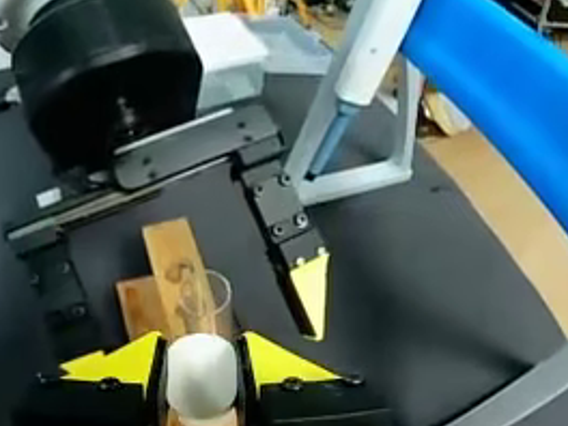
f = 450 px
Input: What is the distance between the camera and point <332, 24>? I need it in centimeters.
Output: 238.3 centimeters
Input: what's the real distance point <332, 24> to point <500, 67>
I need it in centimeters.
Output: 235.6 centimeters
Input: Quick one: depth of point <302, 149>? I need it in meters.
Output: 0.423 meters
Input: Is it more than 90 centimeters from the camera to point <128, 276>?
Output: no
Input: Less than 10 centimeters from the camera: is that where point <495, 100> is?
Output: no
